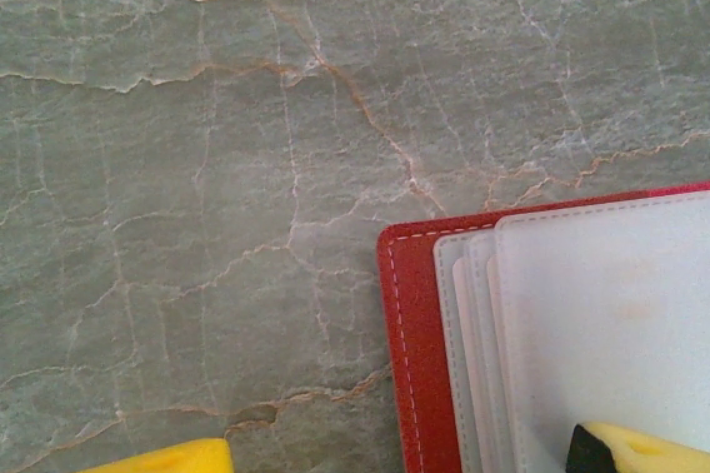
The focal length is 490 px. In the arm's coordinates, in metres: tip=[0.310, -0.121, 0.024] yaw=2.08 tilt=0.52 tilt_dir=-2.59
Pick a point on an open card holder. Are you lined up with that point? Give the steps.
Open card holder: pixel (410, 379)
Going straight down, the gripper lands at: (402, 434)
Error right in the image ≈ 0.002 m
Error up in the image ≈ 0.012 m
Image right, in the arm's axes = (cos(yaw), sin(yaw)) = (cos(2.08), sin(2.08)) = (-0.487, 0.873)
Image up, in the arm's axes = (-sin(yaw), cos(yaw)) = (-0.873, -0.487)
Move = error right × image right + error up × image up = 0.002 × (-0.487, 0.873) + 0.012 × (-0.873, -0.487) = (-0.011, -0.004) m
Target = tip + move = (0.310, -0.121) + (-0.011, -0.004) = (0.299, -0.125) m
Length of the move = √((-0.011)² + (-0.004)²) = 0.012 m
Lined up (within 0.02 m)? 0.012 < 0.02, so yes
